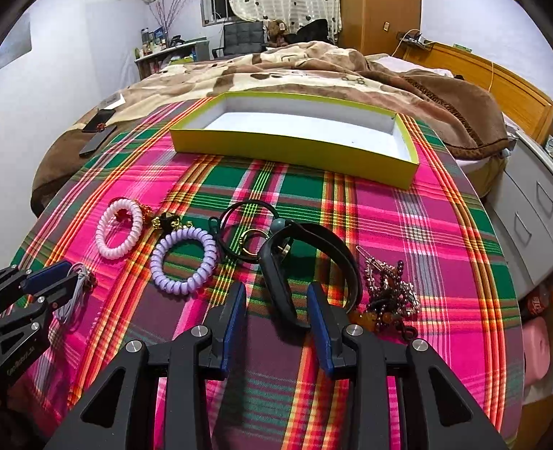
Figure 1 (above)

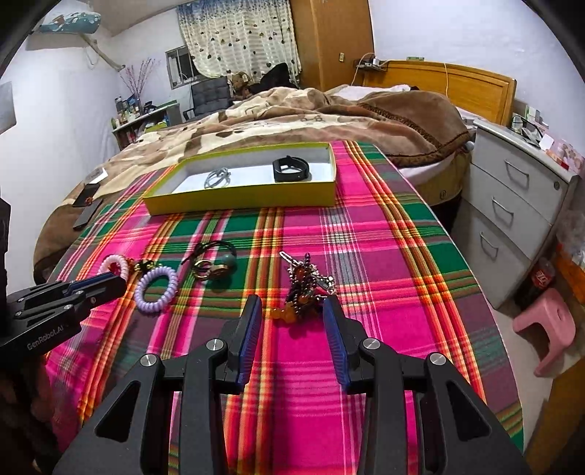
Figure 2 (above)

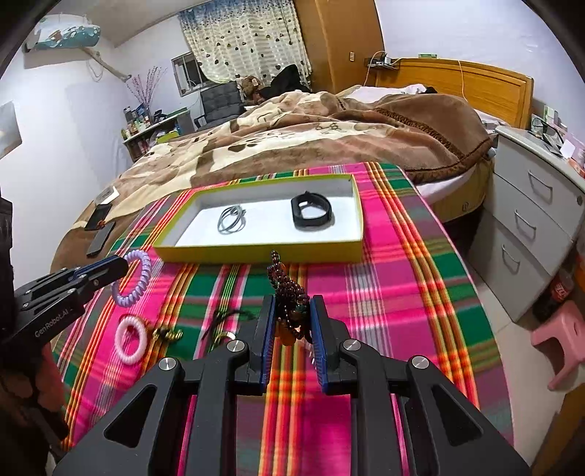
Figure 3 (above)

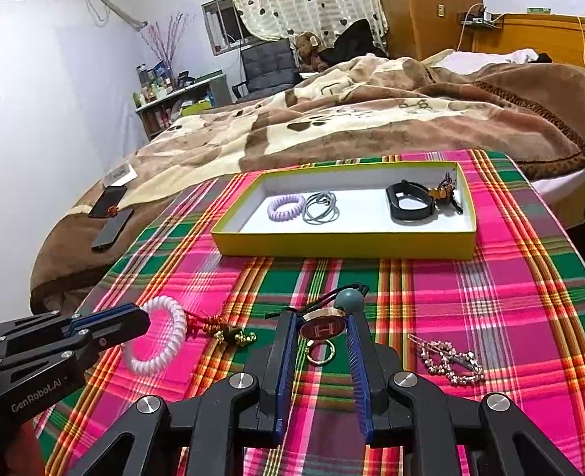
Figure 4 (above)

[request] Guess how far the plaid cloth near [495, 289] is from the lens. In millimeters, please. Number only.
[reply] 212
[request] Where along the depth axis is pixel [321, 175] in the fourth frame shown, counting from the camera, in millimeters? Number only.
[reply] 420
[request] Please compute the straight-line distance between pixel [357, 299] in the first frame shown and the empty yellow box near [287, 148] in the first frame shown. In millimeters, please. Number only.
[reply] 154
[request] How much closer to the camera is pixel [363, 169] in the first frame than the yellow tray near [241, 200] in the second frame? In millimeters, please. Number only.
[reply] 70
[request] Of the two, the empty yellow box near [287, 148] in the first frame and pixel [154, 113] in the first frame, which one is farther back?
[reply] pixel [154, 113] in the first frame
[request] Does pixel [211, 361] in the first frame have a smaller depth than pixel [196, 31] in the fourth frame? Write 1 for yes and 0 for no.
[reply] 1
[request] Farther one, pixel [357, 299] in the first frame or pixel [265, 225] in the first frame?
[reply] pixel [265, 225] in the first frame
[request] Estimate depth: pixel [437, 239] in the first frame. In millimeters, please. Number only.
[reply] 157
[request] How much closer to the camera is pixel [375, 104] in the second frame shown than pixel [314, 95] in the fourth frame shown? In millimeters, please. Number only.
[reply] 455
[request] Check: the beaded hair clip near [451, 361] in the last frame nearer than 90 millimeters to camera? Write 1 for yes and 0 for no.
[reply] 0
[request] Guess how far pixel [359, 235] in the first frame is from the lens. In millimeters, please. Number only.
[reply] 163
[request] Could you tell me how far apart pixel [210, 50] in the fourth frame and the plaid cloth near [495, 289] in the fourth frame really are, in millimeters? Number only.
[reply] 2936
